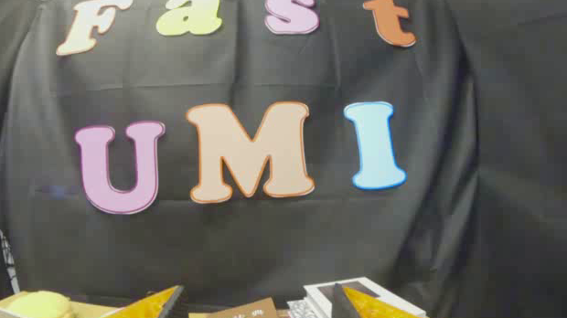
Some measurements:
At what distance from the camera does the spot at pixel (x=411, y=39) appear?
Approximately 97.5 cm.
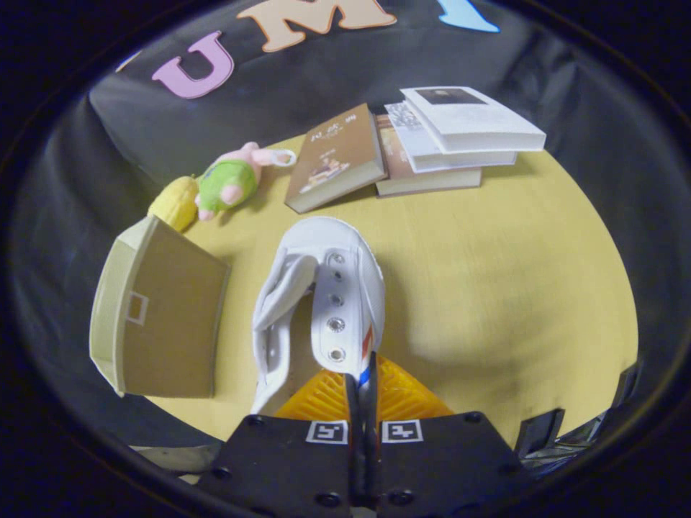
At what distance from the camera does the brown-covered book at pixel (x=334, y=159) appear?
Approximately 34.1 cm.
